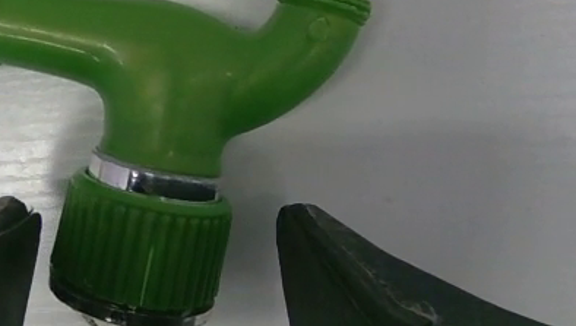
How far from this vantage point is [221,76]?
5.21 inches

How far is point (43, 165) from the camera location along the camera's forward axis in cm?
15.7

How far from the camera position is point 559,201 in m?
0.17

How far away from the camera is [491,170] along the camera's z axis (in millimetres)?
166

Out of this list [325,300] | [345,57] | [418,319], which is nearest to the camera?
[418,319]

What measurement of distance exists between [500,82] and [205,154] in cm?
7.3

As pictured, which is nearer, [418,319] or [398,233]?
[418,319]

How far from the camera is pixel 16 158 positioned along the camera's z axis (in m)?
0.16

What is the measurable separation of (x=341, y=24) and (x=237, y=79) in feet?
0.08

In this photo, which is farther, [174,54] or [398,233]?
[398,233]

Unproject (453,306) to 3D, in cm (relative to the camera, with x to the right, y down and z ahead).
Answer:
(2.2, 1.9, 9.1)

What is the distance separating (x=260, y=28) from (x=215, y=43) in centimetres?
1.1

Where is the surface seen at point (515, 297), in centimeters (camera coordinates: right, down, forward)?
(5.7, 3.4, 17.7)

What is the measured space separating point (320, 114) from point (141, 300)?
0.06 metres

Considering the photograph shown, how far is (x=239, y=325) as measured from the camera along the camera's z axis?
174mm

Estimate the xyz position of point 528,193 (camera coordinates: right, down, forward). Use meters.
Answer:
(0.057, 0.007, 0.168)

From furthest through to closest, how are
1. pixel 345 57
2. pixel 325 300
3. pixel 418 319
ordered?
pixel 345 57 > pixel 325 300 > pixel 418 319

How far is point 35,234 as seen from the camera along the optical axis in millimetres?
145

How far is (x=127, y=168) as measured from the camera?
0.420 feet

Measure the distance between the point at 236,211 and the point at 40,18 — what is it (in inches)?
2.72

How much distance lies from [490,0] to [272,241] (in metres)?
0.08

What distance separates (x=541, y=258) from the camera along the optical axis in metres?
0.17
